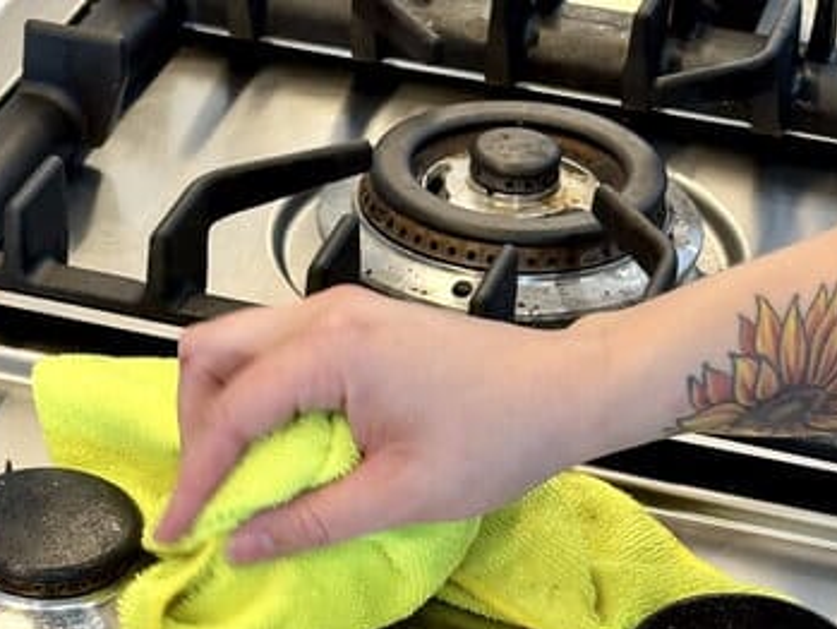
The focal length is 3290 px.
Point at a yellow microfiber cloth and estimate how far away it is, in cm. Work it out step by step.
Location: (348, 582)
Opposite edges: (56, 462), (742, 586)
Apparent size = sqrt((742 - 56)**2 + (586 - 462)**2) = 697 px
Actual size ~ 19.5 cm
Depth = focal length * actual size / apparent size = 3290 * 19.5 / 697 = 92.0 cm
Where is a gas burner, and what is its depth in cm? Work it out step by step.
Location: (507, 202)
Opposite edges: (281, 212), (732, 222)
Apparent size = sqrt((732 - 281)**2 + (222 - 212)**2) = 451 px
Actual size ~ 14.3 cm
Depth = focal length * actual size / apparent size = 3290 * 14.3 / 451 = 104.3 cm
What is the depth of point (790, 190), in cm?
112.4
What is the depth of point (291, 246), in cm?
107.8
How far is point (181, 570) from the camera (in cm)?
89.6
